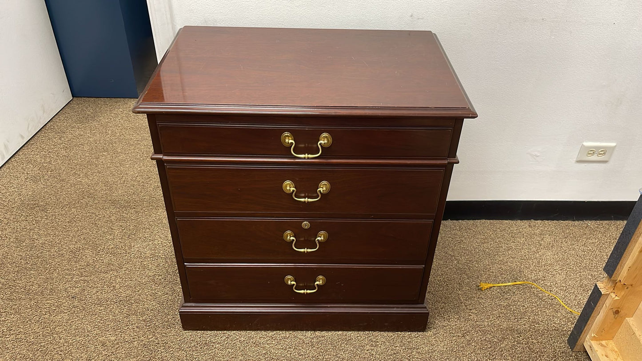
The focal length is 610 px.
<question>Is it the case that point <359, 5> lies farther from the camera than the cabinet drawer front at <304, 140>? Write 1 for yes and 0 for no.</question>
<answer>1</answer>
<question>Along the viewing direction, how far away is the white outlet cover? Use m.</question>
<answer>1.94 meters.</answer>
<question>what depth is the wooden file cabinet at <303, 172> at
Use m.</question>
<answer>It's 1.38 meters away.</answer>
